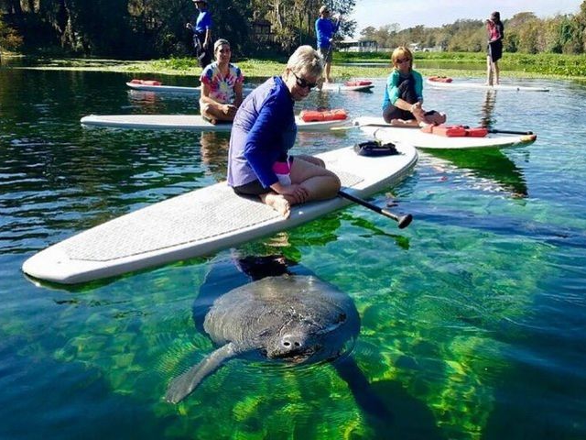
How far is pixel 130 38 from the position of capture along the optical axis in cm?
4617

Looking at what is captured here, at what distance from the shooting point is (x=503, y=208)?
22.6ft

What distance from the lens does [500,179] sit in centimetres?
832

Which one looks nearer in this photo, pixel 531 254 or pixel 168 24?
pixel 531 254

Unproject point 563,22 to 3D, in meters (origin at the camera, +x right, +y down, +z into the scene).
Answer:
(31.41, -22.92, 66.89)

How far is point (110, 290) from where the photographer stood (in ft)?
14.9

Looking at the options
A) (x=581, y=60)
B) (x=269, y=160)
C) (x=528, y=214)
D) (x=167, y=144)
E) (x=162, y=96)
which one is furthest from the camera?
(x=581, y=60)

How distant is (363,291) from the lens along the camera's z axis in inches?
182

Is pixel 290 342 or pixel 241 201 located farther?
pixel 241 201

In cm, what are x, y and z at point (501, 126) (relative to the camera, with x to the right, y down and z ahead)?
(467, -208, 1289)

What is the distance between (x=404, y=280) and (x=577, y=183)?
4537mm

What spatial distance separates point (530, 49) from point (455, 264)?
80.4 metres

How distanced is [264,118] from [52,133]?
8005 millimetres

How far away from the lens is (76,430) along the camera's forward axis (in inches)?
117

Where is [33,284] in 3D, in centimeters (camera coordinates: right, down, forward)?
(-210, 52, 458)

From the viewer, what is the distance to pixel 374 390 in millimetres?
3348

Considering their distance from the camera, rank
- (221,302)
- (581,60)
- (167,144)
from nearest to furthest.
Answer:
(221,302) < (167,144) < (581,60)

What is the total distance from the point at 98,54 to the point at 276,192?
147 ft

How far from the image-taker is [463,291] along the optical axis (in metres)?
4.62

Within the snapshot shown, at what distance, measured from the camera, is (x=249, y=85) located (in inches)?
855

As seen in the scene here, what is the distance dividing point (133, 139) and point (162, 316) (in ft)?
24.9

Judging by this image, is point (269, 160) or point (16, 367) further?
point (269, 160)

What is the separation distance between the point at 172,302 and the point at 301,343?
1347 mm
